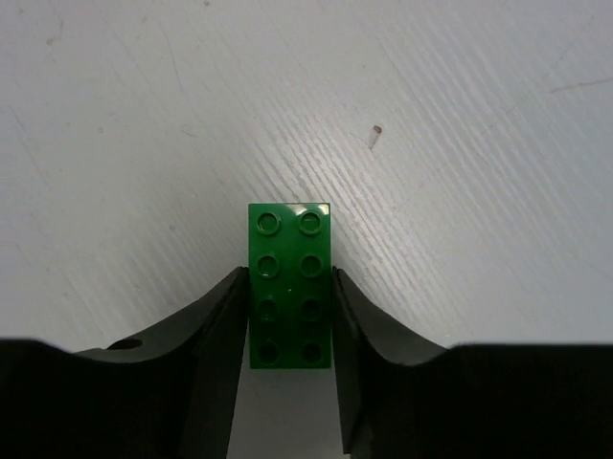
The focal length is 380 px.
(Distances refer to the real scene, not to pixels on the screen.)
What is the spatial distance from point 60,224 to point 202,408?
0.113 meters

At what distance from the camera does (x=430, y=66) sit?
0.151 meters

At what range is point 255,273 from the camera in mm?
139

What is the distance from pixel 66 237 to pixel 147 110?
6.1 centimetres

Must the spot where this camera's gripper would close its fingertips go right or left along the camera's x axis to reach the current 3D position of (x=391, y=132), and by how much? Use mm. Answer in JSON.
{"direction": "right", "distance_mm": 40}

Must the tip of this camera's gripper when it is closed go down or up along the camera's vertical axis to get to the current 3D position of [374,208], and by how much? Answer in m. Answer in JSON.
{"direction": "up", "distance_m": 0.027}

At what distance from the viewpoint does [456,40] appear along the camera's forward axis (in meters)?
0.151

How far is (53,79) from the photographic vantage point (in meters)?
0.151

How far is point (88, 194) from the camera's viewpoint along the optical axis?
15.0 cm

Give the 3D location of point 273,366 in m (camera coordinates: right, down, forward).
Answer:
(-0.012, 0.049, 0.139)

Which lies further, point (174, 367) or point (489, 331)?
point (489, 331)

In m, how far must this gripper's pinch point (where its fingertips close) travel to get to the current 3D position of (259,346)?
0.029

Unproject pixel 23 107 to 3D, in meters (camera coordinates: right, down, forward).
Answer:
(-0.115, -0.052, 0.151)

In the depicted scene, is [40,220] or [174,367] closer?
[174,367]

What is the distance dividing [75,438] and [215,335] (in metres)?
0.048

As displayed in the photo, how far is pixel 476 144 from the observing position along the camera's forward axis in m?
0.150

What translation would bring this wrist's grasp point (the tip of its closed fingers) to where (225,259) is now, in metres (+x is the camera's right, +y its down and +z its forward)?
(-0.026, -0.007, 0.000)

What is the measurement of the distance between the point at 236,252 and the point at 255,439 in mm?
75

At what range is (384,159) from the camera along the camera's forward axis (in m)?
0.150

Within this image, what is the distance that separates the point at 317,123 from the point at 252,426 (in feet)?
0.408

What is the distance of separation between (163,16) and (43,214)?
0.094m

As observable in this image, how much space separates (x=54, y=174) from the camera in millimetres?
150

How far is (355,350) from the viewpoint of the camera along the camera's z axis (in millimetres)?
77

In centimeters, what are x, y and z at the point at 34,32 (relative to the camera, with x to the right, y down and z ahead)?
(-11.1, -8.3, 15.1)
